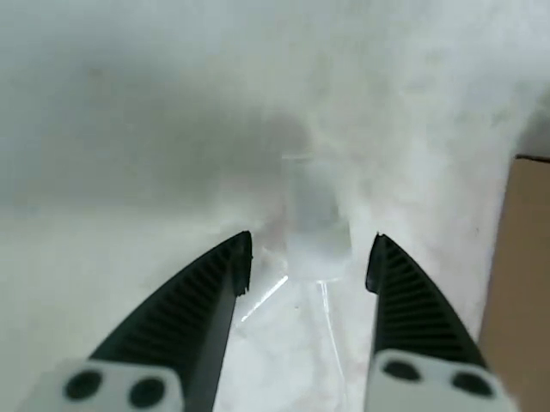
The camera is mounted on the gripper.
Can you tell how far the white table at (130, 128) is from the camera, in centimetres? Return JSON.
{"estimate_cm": 12.4}

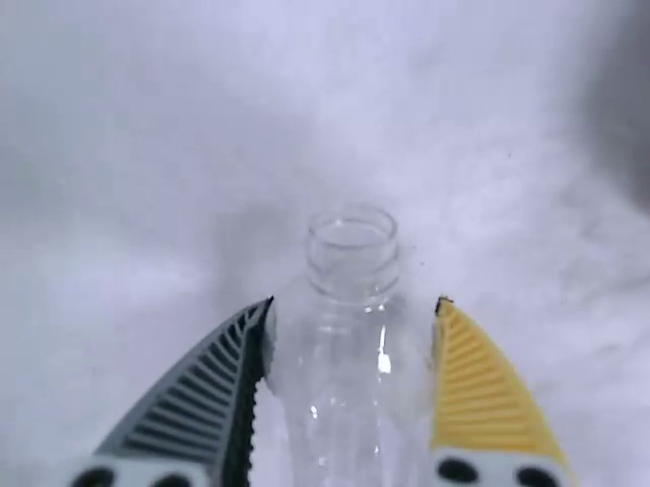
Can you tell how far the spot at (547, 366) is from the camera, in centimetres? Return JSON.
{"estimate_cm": 14.8}

